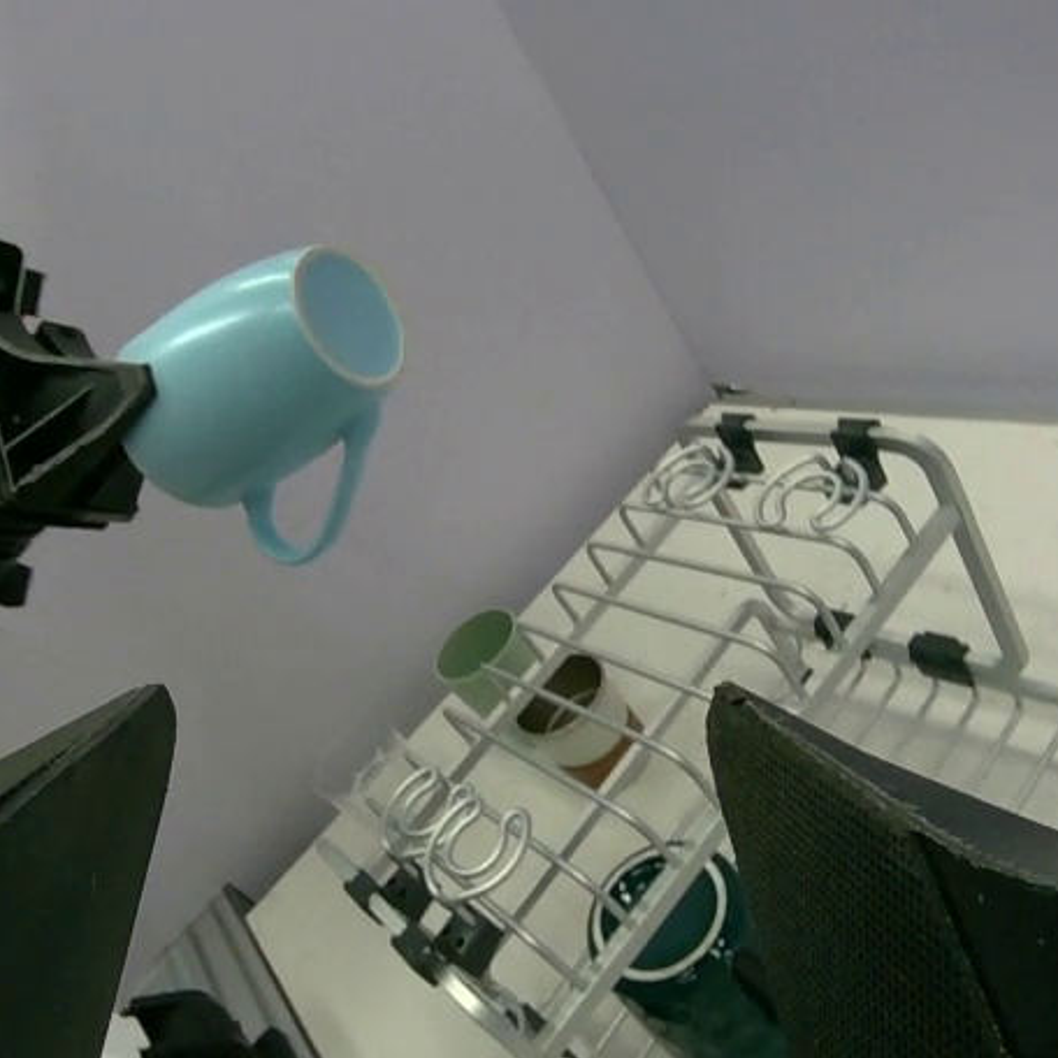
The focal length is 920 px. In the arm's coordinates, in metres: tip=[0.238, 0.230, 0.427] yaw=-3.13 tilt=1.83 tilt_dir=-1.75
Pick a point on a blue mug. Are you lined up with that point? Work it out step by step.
Blue mug: at (277, 365)
Going straight down, the gripper lands: below the picture
Error right in the picture ≈ -0.059 m
Error up in the picture ≈ 0.203 m
Picture right, in the arm's axes = (cos(yaw), sin(yaw)) = (cos(-3.13), sin(-3.13)) = (-1.000, -0.012)
Picture up, in the arm's axes = (-sin(yaw), cos(yaw)) = (0.012, -1.000)
Move = error right × picture right + error up × picture up = -0.059 × (-1.000, -0.012) + 0.203 × (0.012, -1.000) = (0.061, -0.202) m
Target = tip + move = (0.238, 0.230) + (0.061, -0.202) = (0.299, 0.028) m
Distance to move = √(0.061² + (-0.202)²) = 0.211 m
Lined up (within 0.02 m)? 0.211 ≥ 0.02, so no
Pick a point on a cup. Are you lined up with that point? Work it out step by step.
Cup: at (685, 987)
Going straight down, the gripper lands: below the picture
Error right in the picture ≈ -0.070 m
Error up in the picture ≈ 0.125 m
Picture right, in the arm's axes = (cos(yaw), sin(yaw)) = (cos(-3.13), sin(-3.13)) = (-1.000, -0.012)
Picture up, in the arm's axes = (-sin(yaw), cos(yaw)) = (0.012, -1.000)
Move = error right × picture right + error up × picture up = -0.070 × (-1.000, -0.012) + 0.125 × (0.012, -1.000) = (0.072, -0.124) m
Target = tip + move = (0.238, 0.230) + (0.072, -0.124) = (0.310, 0.106) m
Distance to move = √(0.072² + (-0.124)²) = 0.143 m
Lined up (within 0.02 m)? 0.143 ≥ 0.02, so no
